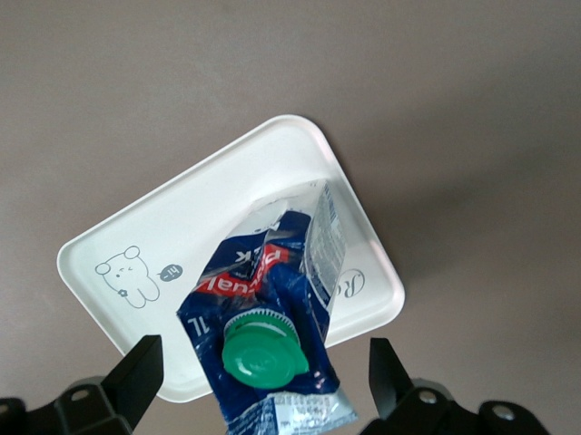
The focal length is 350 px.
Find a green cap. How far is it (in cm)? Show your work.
Pixel: (261, 356)
Endpoints: (245, 315), (276, 388)
Size in pixels = sqrt((276 - 245)^2 + (388 - 315)^2) = 79 px
Physical size: about 3.1 cm
Distance from the camera = focal length * physical size / size in pixels = 350 * 3.1 / 79 = 13.7 cm
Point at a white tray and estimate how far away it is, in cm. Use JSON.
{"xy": [219, 227], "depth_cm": 33.4}
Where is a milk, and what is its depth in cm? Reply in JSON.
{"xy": [272, 308], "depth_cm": 13.8}
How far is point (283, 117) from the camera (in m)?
0.291
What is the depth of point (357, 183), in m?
0.312
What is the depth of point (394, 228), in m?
0.321
